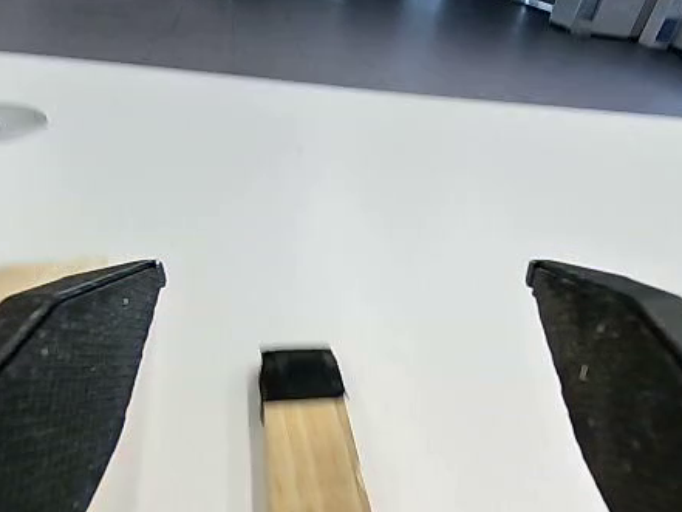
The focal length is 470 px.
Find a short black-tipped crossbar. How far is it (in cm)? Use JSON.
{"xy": [308, 464], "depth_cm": 12.9}
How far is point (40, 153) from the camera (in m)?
0.260
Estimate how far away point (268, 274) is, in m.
0.209
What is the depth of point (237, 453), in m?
0.142
